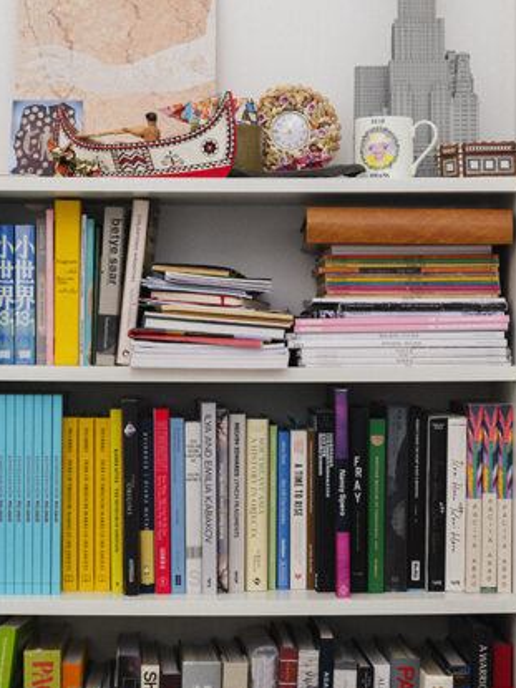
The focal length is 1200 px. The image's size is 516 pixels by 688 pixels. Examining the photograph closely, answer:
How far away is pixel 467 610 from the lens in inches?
76.9

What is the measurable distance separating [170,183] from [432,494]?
674mm

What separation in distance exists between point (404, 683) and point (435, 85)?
103 centimetres

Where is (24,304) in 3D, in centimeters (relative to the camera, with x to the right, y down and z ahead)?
(-39, -7, 198)

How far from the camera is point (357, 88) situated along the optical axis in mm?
2160

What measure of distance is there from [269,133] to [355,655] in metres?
0.90

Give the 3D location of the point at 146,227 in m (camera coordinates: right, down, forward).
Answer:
(-0.19, -0.19, 2.00)

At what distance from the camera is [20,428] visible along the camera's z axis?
6.47 ft

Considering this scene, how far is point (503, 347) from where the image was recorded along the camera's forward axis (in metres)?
1.99

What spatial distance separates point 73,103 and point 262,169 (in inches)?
14.9

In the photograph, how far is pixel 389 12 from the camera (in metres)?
2.23

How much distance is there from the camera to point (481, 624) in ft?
6.86

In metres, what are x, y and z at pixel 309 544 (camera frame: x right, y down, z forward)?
(0.09, 0.34, 2.01)

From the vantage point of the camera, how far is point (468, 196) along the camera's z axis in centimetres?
208

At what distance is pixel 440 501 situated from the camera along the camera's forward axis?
2.00 meters

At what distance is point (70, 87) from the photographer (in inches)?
85.0

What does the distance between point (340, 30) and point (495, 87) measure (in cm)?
30

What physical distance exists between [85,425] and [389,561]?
557 mm
